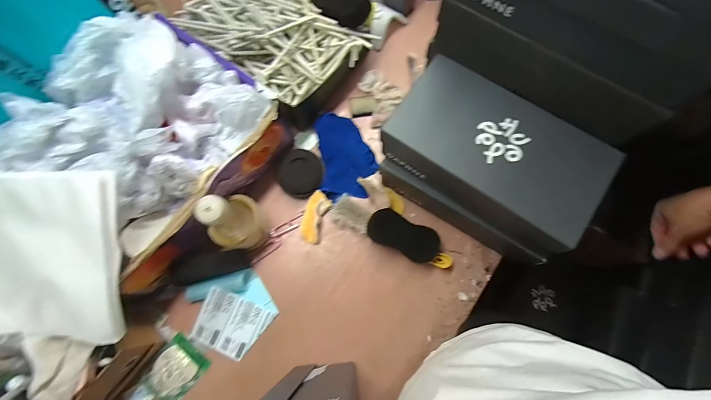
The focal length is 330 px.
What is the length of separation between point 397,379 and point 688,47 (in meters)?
0.55

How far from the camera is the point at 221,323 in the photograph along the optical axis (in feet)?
1.89

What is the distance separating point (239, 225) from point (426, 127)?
1.115 feet

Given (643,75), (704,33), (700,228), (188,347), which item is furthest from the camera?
(188,347)

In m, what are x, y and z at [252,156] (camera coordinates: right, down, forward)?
(-0.176, -0.075, 0.560)

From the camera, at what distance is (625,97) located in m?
0.38

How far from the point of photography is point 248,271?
1.933ft

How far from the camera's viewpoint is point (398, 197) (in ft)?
2.04

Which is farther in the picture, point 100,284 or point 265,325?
point 265,325

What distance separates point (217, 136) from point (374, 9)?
36.4cm

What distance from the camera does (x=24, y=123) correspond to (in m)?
0.49

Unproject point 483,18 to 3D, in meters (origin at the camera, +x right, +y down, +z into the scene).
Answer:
(0.159, -0.225, 0.407)

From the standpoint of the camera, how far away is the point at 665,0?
27.9 centimetres

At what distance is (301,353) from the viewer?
57.9 cm

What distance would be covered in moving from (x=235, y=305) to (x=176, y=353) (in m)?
0.13

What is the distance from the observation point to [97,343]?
45.7 cm

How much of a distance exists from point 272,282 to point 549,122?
0.52 meters

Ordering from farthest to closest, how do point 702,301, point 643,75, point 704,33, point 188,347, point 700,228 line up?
point 702,301, point 188,347, point 700,228, point 643,75, point 704,33

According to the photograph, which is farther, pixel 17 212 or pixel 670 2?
pixel 17 212

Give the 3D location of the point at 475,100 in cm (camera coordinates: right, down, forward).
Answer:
(17.4, -14.5, 47.7)

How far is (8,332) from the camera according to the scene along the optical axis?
1.556 ft

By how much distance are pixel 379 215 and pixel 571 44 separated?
345mm

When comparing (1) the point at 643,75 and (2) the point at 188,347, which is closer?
(1) the point at 643,75
